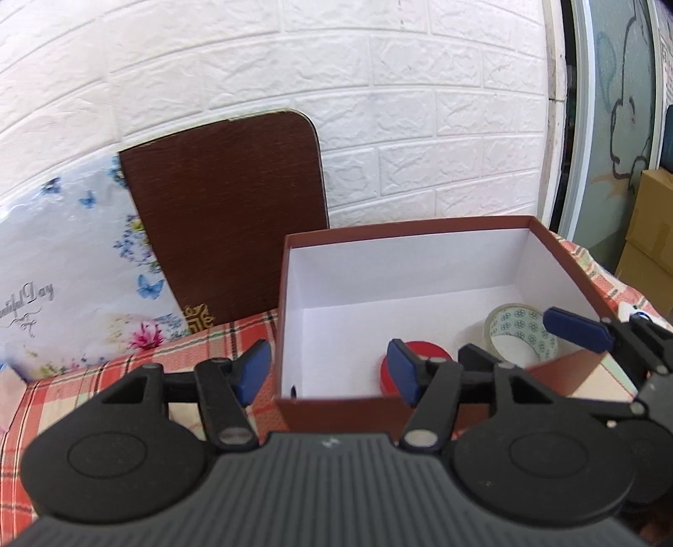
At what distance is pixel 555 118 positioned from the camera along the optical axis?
1.421 feet

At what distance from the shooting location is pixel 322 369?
316 mm

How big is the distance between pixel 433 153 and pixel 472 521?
453 mm

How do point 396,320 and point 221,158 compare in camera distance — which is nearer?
point 221,158

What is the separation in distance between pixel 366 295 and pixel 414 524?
339 mm

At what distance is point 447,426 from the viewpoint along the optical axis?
0.205ft

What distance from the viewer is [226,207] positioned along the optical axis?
328mm

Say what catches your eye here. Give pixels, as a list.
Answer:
- clear tape roll (519, 332)

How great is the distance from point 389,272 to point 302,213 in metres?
0.123

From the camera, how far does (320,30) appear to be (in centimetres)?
27.8

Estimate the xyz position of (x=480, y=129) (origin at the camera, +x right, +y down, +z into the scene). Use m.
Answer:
(0.243, -0.228, 0.417)

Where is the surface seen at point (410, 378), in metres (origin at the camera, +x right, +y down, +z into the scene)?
(0.028, 0.036, 0.100)

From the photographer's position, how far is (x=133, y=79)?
9.24 inches

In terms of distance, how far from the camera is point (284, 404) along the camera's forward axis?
6.93 inches

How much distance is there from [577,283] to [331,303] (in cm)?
28.4

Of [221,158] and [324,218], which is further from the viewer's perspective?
[324,218]

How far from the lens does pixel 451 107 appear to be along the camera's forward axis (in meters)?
0.382

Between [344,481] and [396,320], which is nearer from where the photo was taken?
[344,481]
